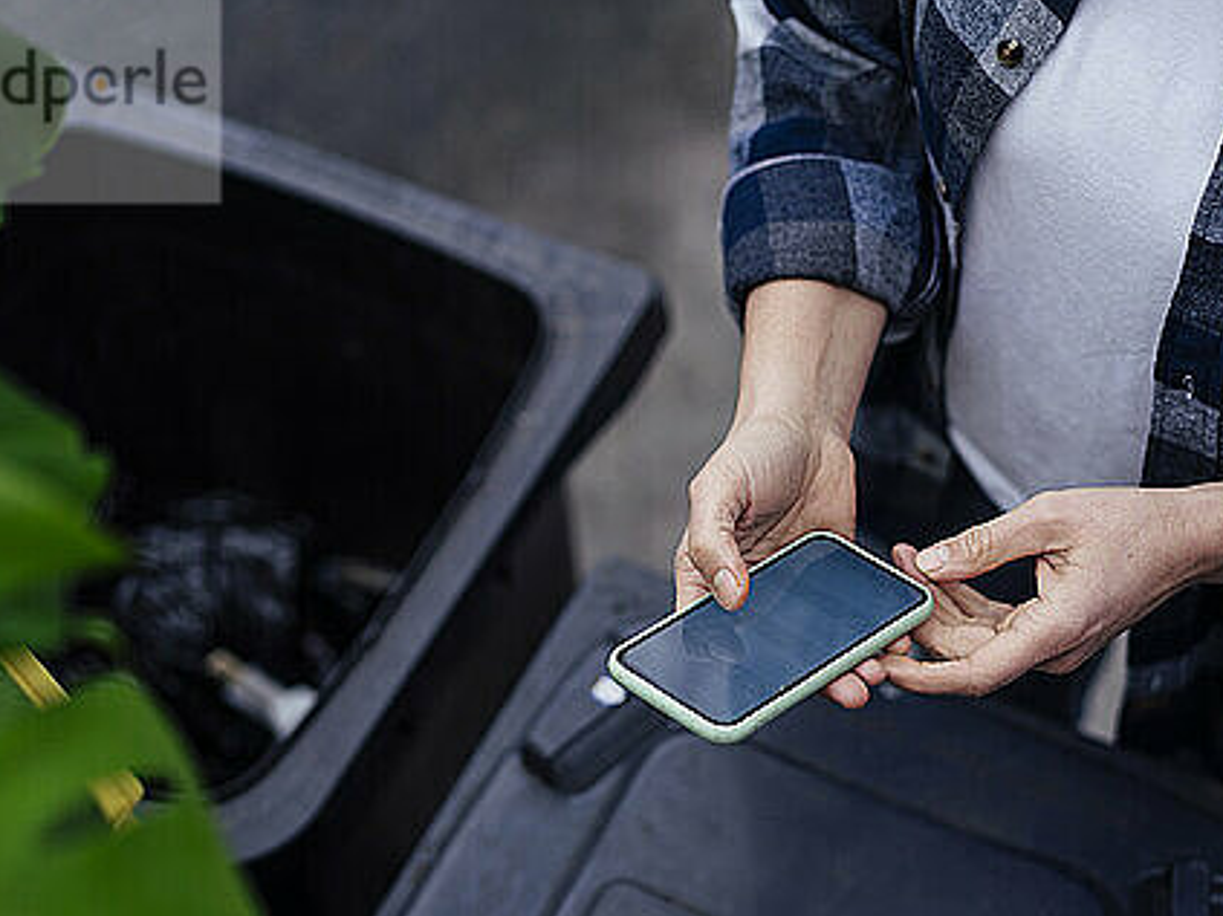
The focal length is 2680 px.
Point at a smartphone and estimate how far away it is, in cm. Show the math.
Location: (770, 637)
Edge pixels: (634, 694), (912, 579)
Apparent span = √((912 − 634)² + (694 − 579)²) = 301 px
True span ≈ 14.5 cm
Distance = focal length × true span / apparent span = 2680 × 14.5 / 301 = 129.1 cm
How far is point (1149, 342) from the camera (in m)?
1.293
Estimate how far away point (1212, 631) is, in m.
1.461
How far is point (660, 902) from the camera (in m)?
1.329
